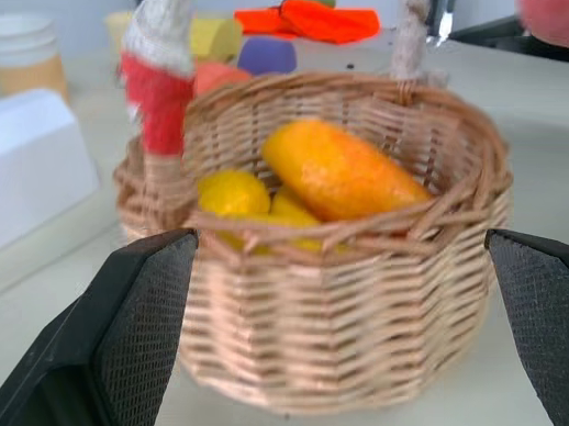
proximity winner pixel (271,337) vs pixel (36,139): pixel (271,337)
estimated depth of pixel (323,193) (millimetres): 248
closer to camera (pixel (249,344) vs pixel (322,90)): pixel (249,344)
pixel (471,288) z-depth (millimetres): 191
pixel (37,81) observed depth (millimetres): 471
